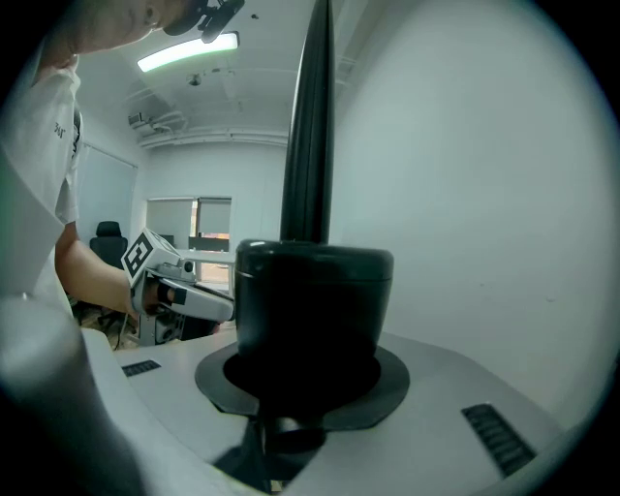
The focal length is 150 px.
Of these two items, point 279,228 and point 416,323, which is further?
point 279,228

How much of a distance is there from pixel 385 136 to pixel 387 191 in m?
0.402

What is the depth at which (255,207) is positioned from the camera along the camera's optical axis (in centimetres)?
251.8

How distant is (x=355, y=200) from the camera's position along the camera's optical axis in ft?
3.798

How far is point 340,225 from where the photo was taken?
1.445m

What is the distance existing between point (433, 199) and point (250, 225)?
2.585 m

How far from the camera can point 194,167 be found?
2183mm

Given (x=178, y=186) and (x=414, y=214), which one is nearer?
(x=414, y=214)

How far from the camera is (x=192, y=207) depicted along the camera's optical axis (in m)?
2.314

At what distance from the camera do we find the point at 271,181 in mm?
2532

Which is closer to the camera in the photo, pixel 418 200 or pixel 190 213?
pixel 418 200

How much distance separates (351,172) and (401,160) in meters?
0.617

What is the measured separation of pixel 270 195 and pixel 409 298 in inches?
101.79

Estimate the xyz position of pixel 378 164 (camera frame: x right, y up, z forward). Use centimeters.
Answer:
(46.8, 56.9, 85.5)

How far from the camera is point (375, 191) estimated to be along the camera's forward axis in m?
0.900

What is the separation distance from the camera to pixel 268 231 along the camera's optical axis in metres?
2.602

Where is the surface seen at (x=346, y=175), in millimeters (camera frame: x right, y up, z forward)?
(366, 709, 1321)

